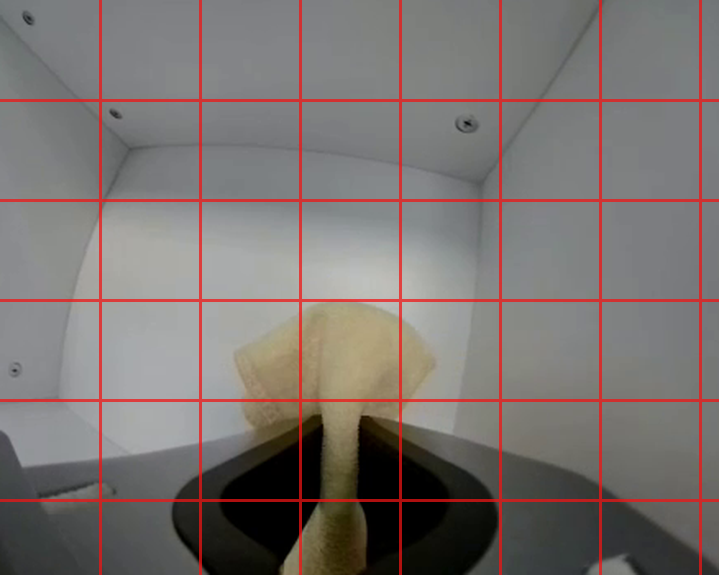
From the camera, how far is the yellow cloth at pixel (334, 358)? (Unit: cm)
11.0

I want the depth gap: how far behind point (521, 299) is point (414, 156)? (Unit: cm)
6.8

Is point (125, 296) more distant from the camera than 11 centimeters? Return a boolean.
True

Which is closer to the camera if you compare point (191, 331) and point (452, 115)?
point (452, 115)

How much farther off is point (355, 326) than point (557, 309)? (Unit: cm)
3.1

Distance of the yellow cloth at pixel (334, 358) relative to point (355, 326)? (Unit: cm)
1.9

